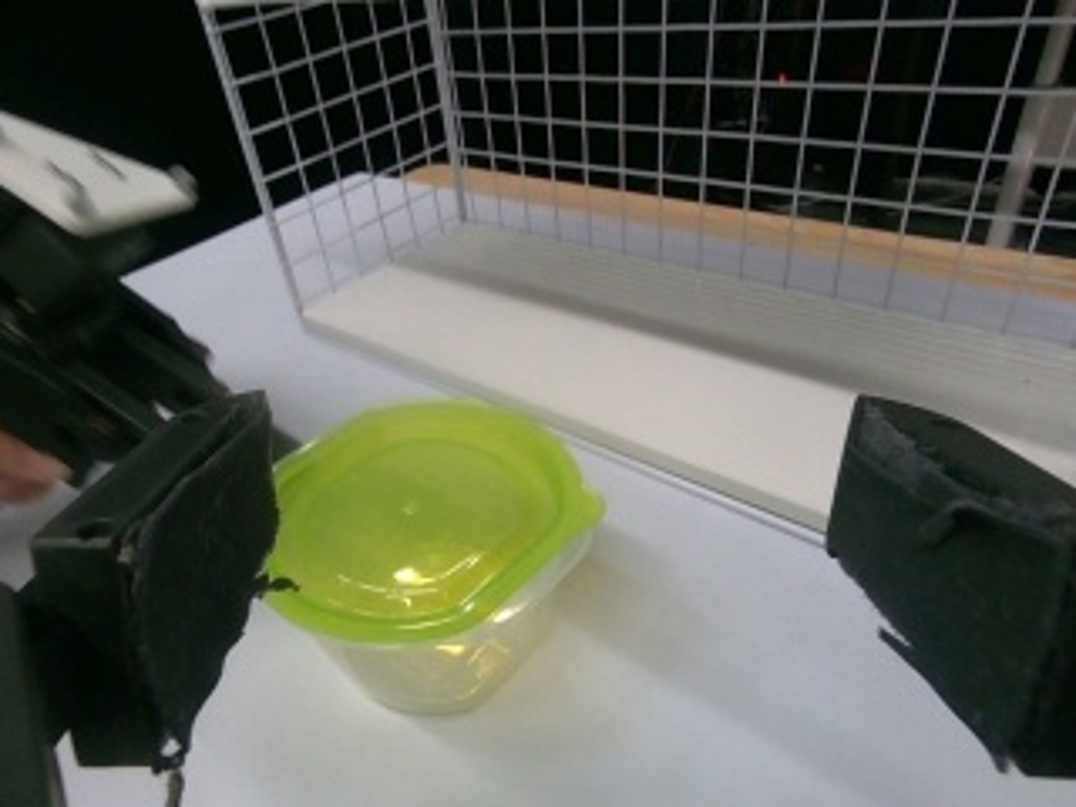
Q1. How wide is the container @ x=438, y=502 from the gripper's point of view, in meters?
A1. 0.103 meters

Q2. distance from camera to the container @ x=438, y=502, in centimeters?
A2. 23.3 centimeters

